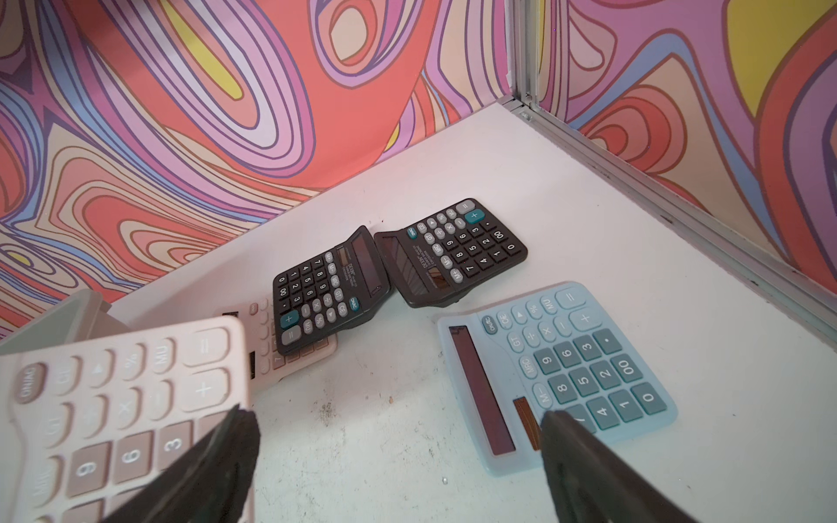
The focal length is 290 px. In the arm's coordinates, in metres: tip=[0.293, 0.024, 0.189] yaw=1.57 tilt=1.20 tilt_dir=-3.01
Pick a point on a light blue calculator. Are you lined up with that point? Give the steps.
Light blue calculator: pixel (566, 371)
Going straight down, the gripper lands at: (479, 488)
Offset right in the image ≈ 0.083 m
Offset up in the image ≈ 0.069 m
Image right, in the arm's axes = (cos(yaw), sin(yaw)) = (cos(1.57), sin(1.57)) = (0.001, 1.000)
Image up, in the arm's axes = (-sin(yaw), cos(yaw)) = (-1.000, 0.001)
Move = offset right × image right + offset up × image up = 0.083 × (0.001, 1.000) + 0.069 × (-1.000, 0.001) = (-0.069, 0.083) m
Target = tip + move = (0.293, 0.024) + (-0.069, 0.083) = (0.224, 0.107) m
Length of the move = √((-0.069)² + 0.083²) = 0.108 m
Lined up (within 0.02 m)? 0.108 ≥ 0.02, so no
